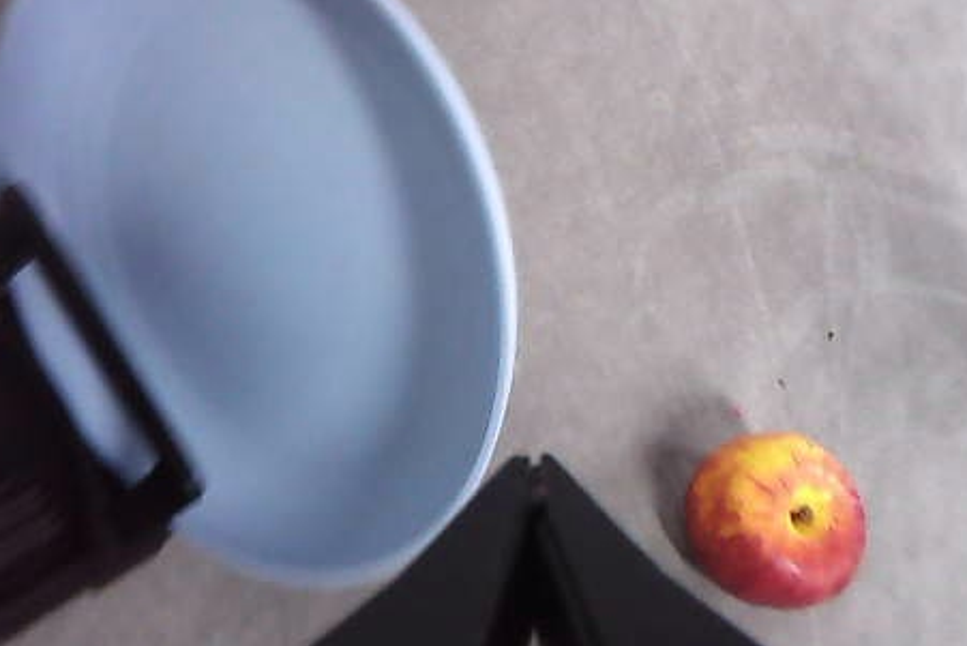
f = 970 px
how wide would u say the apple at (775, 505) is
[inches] 2.9
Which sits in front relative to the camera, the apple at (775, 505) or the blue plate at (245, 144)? blue plate
